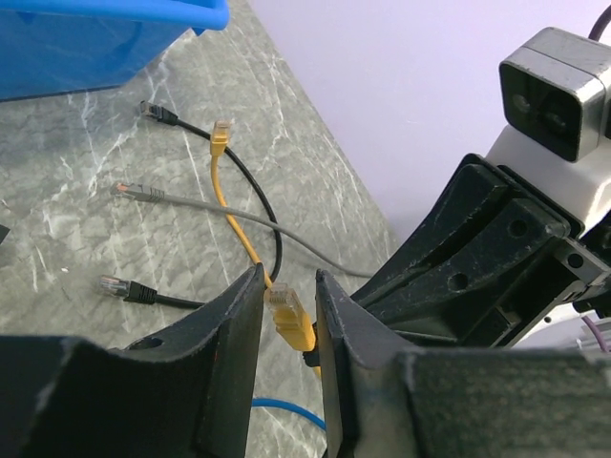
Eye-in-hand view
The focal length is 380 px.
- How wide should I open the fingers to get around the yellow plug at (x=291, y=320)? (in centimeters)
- Looks like 1.4 centimetres.
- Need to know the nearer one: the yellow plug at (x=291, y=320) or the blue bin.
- That would be the yellow plug.
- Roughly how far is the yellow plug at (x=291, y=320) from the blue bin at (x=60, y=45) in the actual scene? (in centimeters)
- 23.2 centimetres
